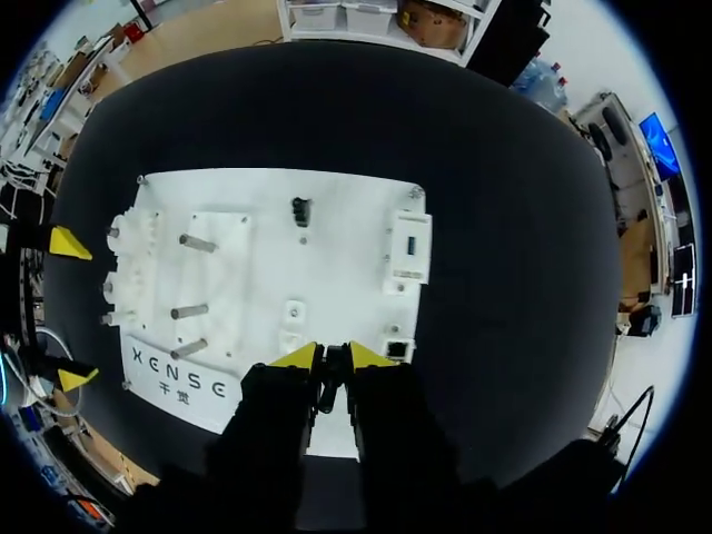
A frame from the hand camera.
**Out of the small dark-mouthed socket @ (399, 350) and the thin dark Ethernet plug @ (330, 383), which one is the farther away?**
The small dark-mouthed socket.

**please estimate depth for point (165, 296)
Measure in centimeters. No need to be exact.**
Roughly 17 cm.

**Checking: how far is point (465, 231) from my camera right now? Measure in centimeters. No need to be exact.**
Roughly 19 cm.

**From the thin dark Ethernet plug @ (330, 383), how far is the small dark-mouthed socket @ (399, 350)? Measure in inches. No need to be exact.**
Roughly 3 in.

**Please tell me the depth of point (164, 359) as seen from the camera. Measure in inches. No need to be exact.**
Roughly 6 in.

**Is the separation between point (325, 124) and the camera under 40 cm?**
Yes.

